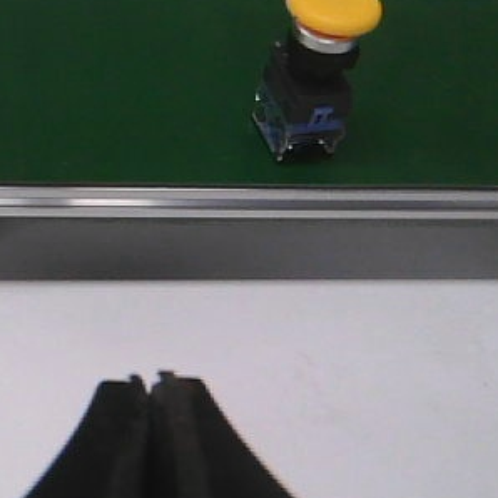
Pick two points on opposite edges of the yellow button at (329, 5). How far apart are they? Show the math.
Actual size ≈ 3.7 cm
Edges: (288, 5), (380, 5)
Apparent size = 380 - 288 = 92 px
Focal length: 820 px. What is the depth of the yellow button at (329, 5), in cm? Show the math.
Depth = focal length × actual size / apparent size = 820 × 3.7 / 92 = 33.0 cm
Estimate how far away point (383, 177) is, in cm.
37.1
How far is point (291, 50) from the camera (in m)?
0.346
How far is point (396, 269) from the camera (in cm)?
42.9
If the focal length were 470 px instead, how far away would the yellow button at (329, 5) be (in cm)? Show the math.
Depth = focal length × actual size / apparent size = 470 × 3.7 / 92 = 18.9 cm
